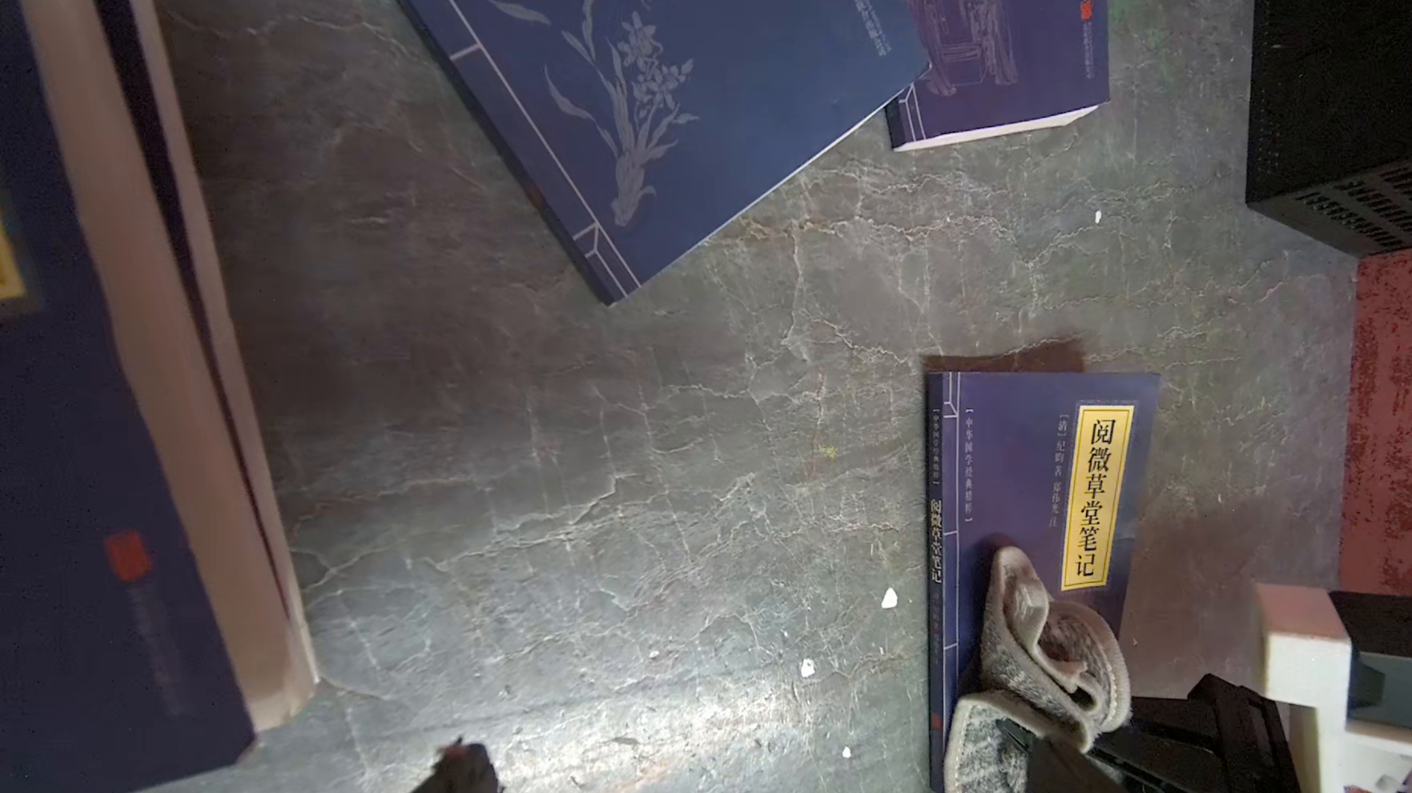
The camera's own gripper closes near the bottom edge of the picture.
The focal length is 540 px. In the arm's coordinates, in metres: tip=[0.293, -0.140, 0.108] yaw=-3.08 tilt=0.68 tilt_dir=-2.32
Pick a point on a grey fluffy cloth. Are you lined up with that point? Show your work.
Grey fluffy cloth: at (1054, 682)
Where the gripper would land if lowered vertically: (614, 618)
Error right in the image ≈ 0.162 m
Error up in the image ≈ -0.036 m
Image right, in the arm's axes = (cos(yaw), sin(yaw)) = (cos(-3.08), sin(-3.08)) = (-0.998, -0.062)
Image up, in the arm's axes = (-sin(yaw), cos(yaw)) = (0.062, -0.998)
Move = error right × image right + error up × image up = 0.162 × (-0.998, -0.062) + (-0.036) × (0.062, -0.998) = (-0.164, 0.026) m
Goal = tip + move = (0.293, -0.140) + (-0.164, 0.026) = (0.129, -0.114) m
Length of the move = √((-0.164)² + 0.026²) = 0.166 m
Lined up (within 0.02 m)? 0.166 ≥ 0.02, so no
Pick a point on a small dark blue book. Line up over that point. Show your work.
Small dark blue book: at (1017, 73)
Where the gripper would land if lowered vertically: (614, 618)
Error right in the image ≈ 0.184 m
Error up in the image ≈ 0.216 m
Image right, in the arm's axes = (cos(yaw), sin(yaw)) = (cos(-3.08), sin(-3.08)) = (-0.998, -0.062)
Image up, in the arm's axes = (-sin(yaw), cos(yaw)) = (0.062, -0.998)
Move = error right × image right + error up × image up = 0.184 × (-0.998, -0.062) + 0.216 × (0.062, -0.998) = (-0.170, -0.227) m
Goal = tip + move = (0.293, -0.140) + (-0.170, -0.227) = (0.123, -0.367) m
Length of the move = √((-0.170)² + (-0.227)²) = 0.284 m
Lined up to begin with (within 0.02 m)? 0.284 ≥ 0.02, so no
